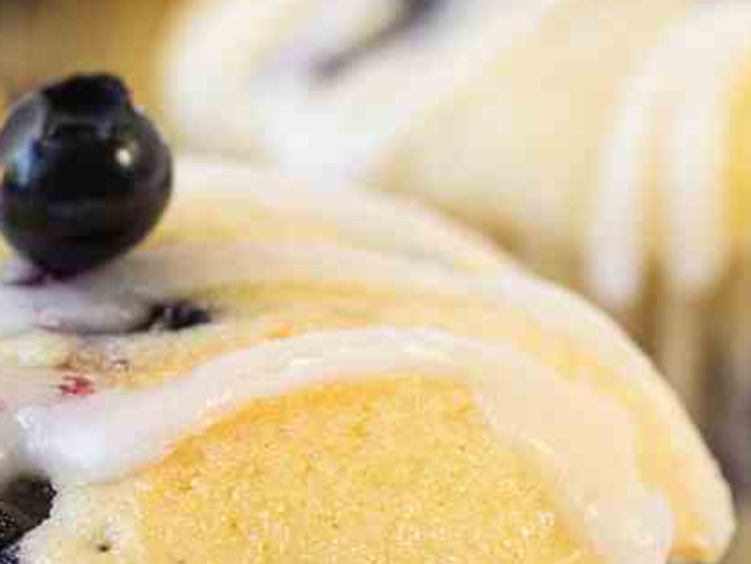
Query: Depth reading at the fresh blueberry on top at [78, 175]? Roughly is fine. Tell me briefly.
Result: Depth: 9 inches.
